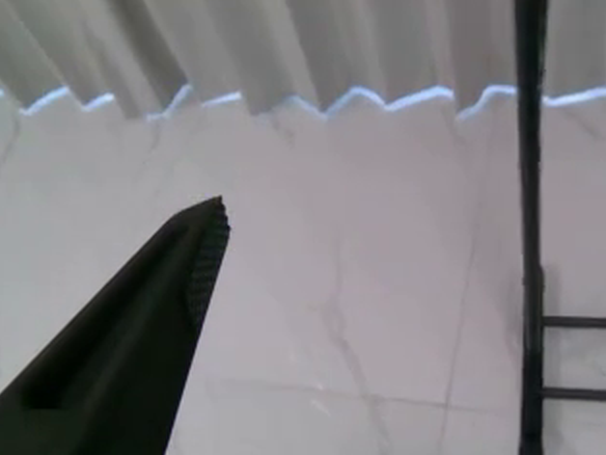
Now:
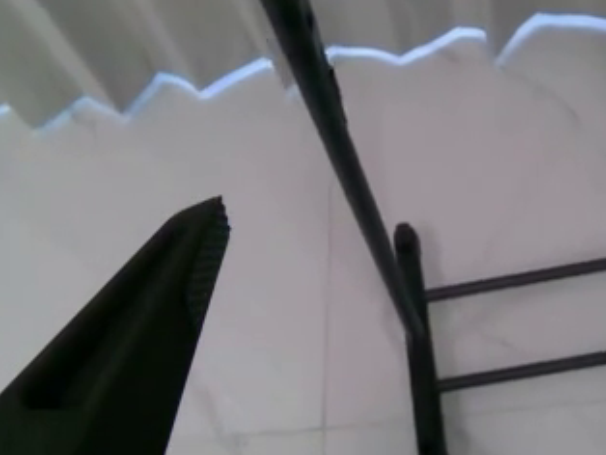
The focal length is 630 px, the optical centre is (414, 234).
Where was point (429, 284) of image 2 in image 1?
[547, 312]
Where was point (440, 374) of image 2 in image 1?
[546, 384]
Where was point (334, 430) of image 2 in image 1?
[455, 408]
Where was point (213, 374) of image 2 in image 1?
[364, 345]
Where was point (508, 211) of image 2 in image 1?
out of view
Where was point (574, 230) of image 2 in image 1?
out of view
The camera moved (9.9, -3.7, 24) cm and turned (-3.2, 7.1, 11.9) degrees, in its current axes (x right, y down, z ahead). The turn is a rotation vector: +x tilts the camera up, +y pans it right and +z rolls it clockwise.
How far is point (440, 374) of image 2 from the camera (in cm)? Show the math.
In image 1: (546, 384)
Lens distortion: small
Without the rotation = (546, 384) rotated by (3.2, -7.1, -11.9) degrees = (489, 323)
Disparity in y = 323 - 374 = -51 px
Pixels from centre = 323 - 234 = 89 px
Depth = (focal length · move down - pixels from centre · move ahead) / disparity = (630 · (-3.7) - 89 · 24) / (-51) = (-2331 - 2136) / (-51) = -4467 / (-51) = 87.6 cm
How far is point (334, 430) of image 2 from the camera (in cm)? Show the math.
In image 1: (455, 408)
Lens distortion: small
Without the rotation = (455, 408) rotated by (3.2, -7.1, -11.9) degrees = (408, 366)
Disparity in x = 408 - 334 = 74 px
Pixels from centre = 408 - 414 = -6 px
Depth = (focal length · move right - pixels from centre · move ahead) / disparity = (630 · 9.9 - (-6) · 24) / 74 = (6237 - (-144)) / 74 = 6381 / 74 = 86.2 cm
